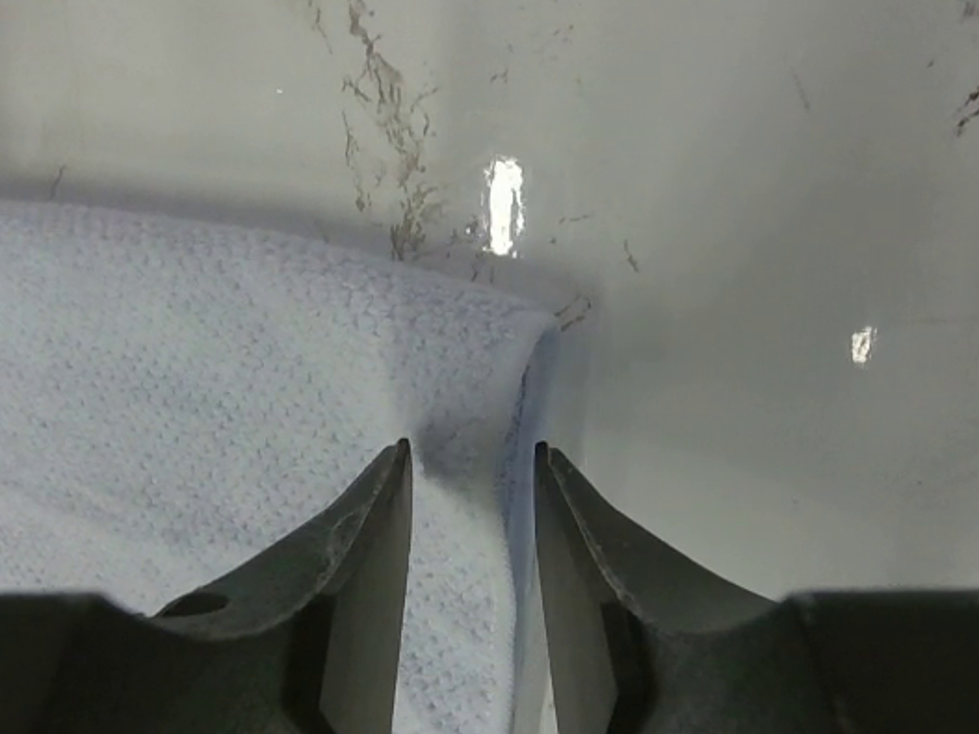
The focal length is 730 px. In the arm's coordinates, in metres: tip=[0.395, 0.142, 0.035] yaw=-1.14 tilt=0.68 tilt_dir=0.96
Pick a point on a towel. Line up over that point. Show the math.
Towel: at (130, 398)
Where the gripper would land: (497, 437)
Gap right in the picture ≈ -0.113 m
Gap up in the picture ≈ -0.006 m (measured in the arm's xy plane; from this camera angle, the point appears above the landing spot)
Picture right, in the arm's axes = (cos(yaw), sin(yaw)) = (cos(-1.14), sin(-1.14)) = (0.418, -0.909)
Picture up, in the arm's axes = (-sin(yaw), cos(yaw)) = (0.909, 0.418)
Move = gap right × picture right + gap up × picture up = -0.113 × (0.418, -0.909) + (-0.006) × (0.909, 0.418) = (-0.053, 0.100) m
Goal = tip + move = (0.395, 0.142) + (-0.053, 0.100) = (0.342, 0.242) m
Distance to move = √((-0.053)² + 0.100²) = 0.113 m
Lined up already (within 0.02 m)? 0.113 ≥ 0.02, so no
